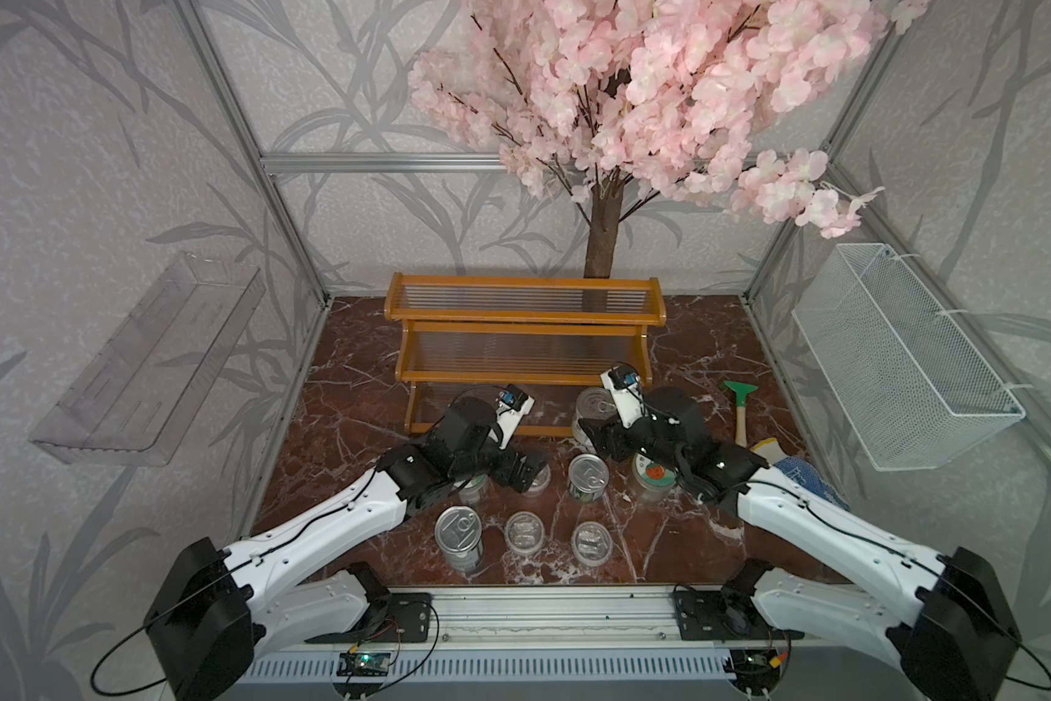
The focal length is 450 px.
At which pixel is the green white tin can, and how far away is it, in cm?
(459, 530), 73.5 cm
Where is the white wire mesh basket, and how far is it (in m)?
(912, 381), 0.630 m
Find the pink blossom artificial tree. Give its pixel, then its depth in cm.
(650, 81), 46.7 cm
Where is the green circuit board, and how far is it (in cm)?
(377, 660), 72.1 cm
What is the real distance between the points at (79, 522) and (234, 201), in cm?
60.5
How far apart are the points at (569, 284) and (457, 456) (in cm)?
39.5
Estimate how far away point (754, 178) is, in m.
0.521
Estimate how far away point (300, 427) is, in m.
0.983
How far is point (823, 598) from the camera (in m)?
0.561
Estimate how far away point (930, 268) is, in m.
0.742
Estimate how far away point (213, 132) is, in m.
0.845
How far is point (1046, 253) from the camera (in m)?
0.584
